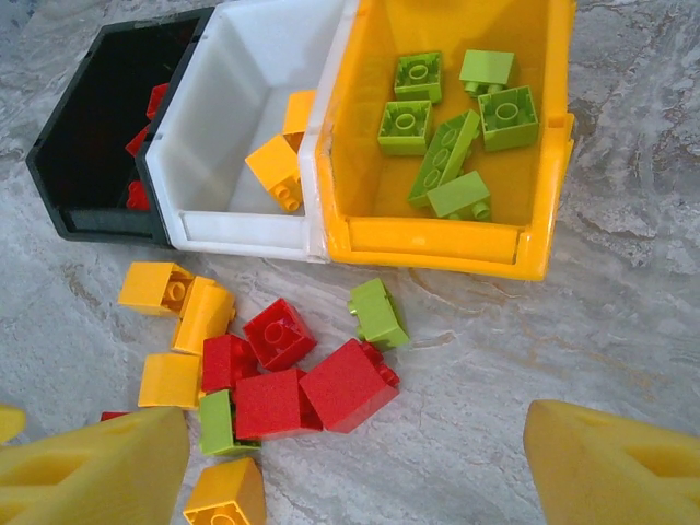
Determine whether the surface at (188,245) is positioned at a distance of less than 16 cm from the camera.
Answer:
No
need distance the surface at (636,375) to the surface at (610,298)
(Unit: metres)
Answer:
Approximately 0.041 m
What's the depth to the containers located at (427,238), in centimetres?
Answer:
Approximately 23.0 cm
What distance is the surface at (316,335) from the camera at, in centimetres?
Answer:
Approximately 27.2 cm
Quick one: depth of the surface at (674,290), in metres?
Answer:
Approximately 0.219 m
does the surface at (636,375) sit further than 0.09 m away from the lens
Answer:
Yes
